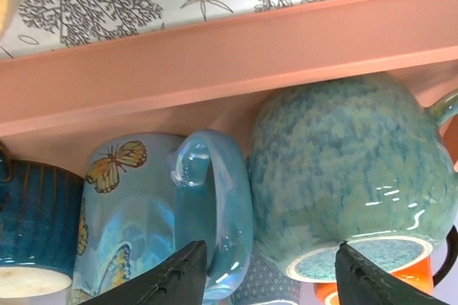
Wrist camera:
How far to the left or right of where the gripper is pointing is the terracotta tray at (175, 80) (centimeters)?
4.1 cm left
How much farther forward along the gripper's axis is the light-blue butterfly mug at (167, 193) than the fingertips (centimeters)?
about 3.8 cm
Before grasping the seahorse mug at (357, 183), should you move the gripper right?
yes
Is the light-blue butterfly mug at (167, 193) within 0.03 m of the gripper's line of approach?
no
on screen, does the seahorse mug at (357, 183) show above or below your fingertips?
above
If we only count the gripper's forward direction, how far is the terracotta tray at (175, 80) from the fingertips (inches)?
about 2.3 in
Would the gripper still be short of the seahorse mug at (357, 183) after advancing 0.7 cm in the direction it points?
yes
